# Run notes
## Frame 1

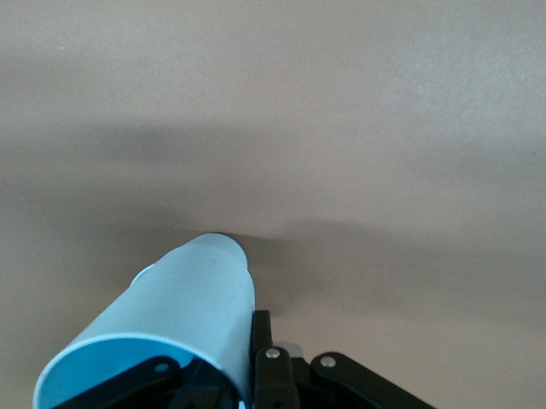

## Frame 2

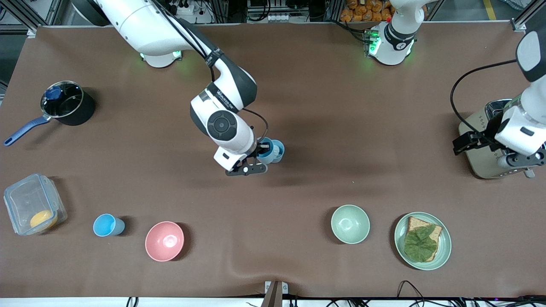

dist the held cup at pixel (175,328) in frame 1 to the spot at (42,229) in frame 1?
10.7 in or so.
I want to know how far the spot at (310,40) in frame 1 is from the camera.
Around 9.2 in.
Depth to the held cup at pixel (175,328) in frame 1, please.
Its depth is about 4.3 in.
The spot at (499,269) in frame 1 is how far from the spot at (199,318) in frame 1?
It comes to 9.7 in.
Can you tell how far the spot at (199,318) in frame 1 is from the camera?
Approximately 4.7 in.
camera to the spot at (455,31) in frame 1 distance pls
About 8.6 in from the camera.
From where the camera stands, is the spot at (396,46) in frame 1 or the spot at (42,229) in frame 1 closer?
The spot at (396,46) in frame 1.
